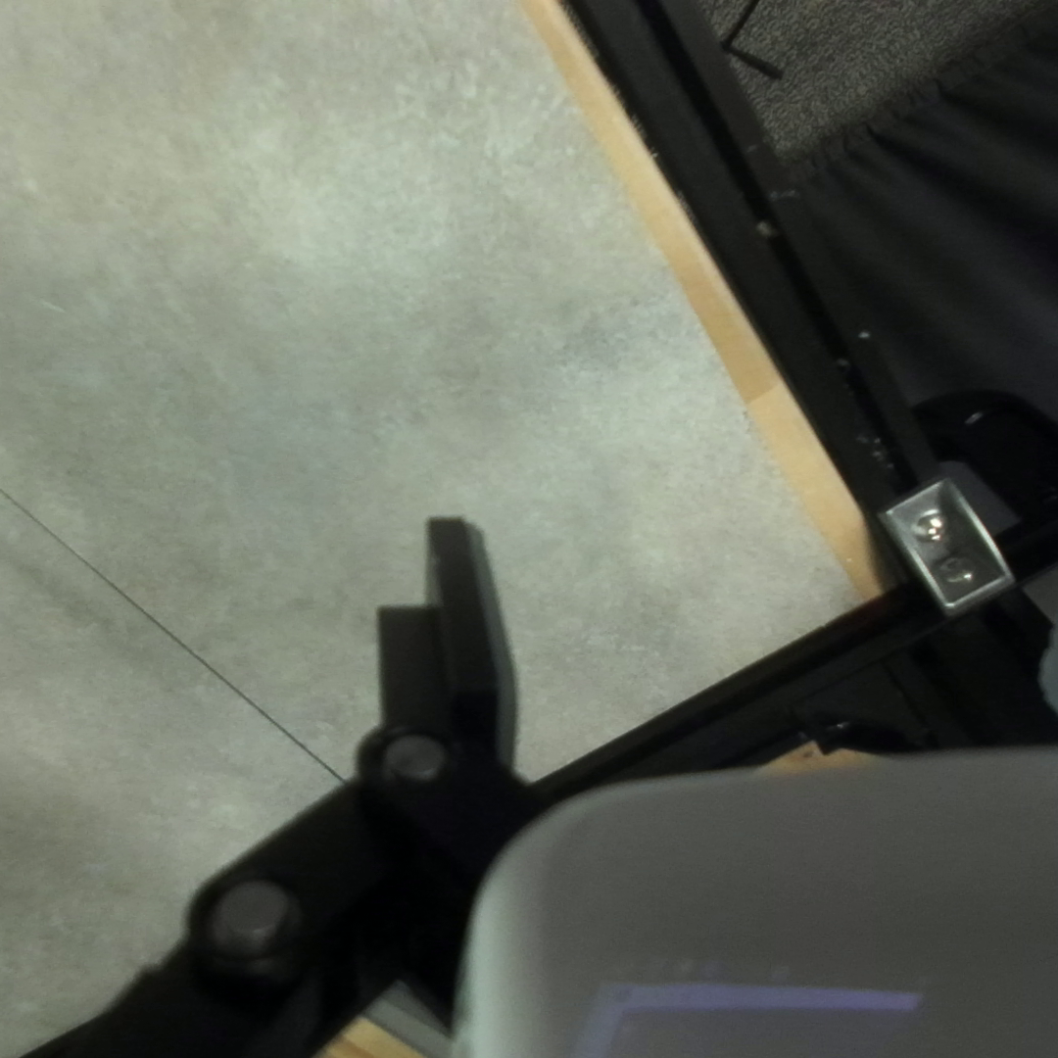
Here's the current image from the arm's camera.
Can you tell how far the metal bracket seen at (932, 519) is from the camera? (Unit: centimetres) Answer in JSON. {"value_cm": 28.2}
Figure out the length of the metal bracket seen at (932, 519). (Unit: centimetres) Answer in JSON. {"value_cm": 3.4}
